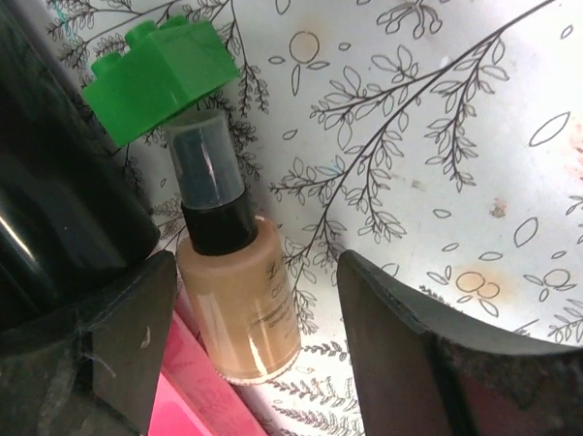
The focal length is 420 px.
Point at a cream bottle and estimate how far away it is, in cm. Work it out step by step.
Location: (230, 256)
Edge pixels: (178, 261), (277, 231)
Span in the image = sqrt((277 - 178)^2 + (261 - 231)^2) = 103 px
True span ≈ 3.4 cm
Depth = focal length * true span / span in the image = 420 * 3.4 / 103 = 13.9 cm
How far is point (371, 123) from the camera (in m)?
0.126
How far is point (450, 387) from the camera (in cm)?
6.3
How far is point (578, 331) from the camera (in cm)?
13.4
